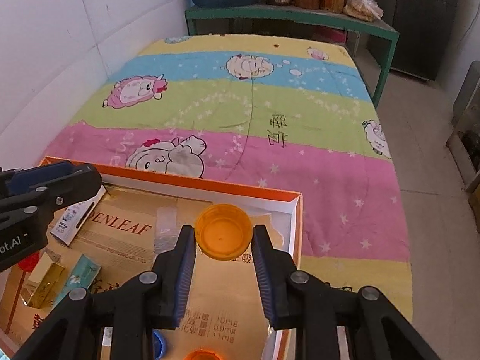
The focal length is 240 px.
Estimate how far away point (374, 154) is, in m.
0.250
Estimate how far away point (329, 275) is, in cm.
17.1
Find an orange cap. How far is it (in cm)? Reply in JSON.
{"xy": [224, 229], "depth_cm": 12.1}
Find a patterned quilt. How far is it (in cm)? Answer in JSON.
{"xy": [277, 112], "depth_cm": 30.7}
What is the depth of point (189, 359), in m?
0.128
